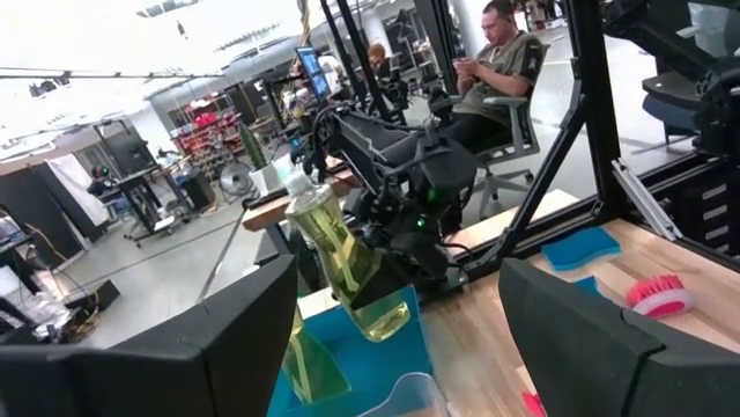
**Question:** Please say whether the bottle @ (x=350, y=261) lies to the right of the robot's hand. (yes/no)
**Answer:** No.

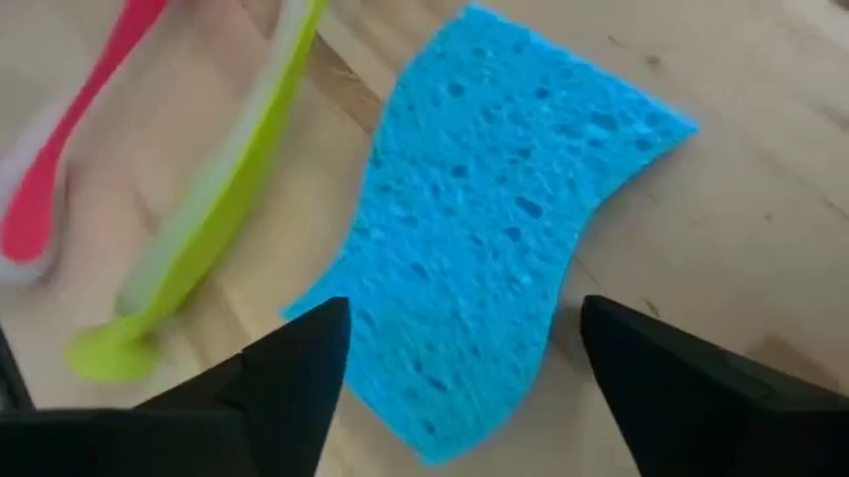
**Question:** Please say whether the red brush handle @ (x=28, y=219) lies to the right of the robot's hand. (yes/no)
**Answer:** No.

